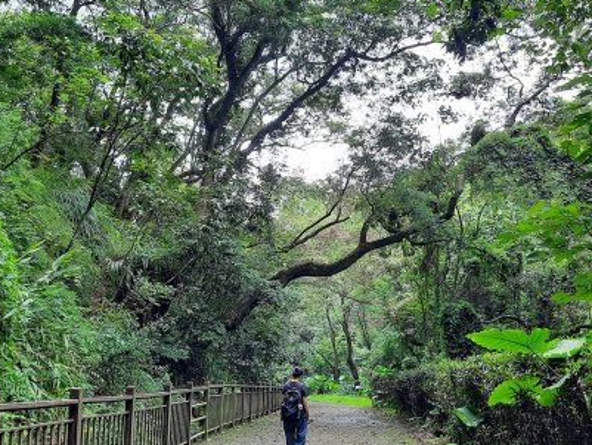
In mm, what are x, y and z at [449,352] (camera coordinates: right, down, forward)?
(4593, 3885, 18362)

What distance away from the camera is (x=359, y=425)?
1954 centimetres

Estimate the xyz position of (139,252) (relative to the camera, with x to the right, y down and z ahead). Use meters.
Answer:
(-3.47, 0.66, 13.76)

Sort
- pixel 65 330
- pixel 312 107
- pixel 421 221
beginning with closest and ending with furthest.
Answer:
1. pixel 65 330
2. pixel 421 221
3. pixel 312 107

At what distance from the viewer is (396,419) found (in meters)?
21.8

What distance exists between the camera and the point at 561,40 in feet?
16.0

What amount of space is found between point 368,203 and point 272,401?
8.95 metres

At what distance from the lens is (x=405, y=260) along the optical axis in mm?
22055

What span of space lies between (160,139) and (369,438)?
8.83 m

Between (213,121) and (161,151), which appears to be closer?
(161,151)

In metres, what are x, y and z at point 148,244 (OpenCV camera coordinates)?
(-3.46, 0.52, 14.54)

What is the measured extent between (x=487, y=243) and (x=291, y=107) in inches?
319

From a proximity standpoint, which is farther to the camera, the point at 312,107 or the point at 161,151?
the point at 312,107

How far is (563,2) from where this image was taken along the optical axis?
4.65m

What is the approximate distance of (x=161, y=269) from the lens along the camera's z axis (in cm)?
1606

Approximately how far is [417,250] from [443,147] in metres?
4.13

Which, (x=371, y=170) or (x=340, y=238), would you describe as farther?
(x=340, y=238)

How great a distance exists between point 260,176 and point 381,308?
1074 cm

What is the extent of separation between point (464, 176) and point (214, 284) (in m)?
7.71

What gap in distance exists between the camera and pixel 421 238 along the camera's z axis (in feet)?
62.4

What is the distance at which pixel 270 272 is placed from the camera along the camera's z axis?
19238 mm

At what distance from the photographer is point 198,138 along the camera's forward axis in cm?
2158

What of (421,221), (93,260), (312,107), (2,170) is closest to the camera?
(2,170)
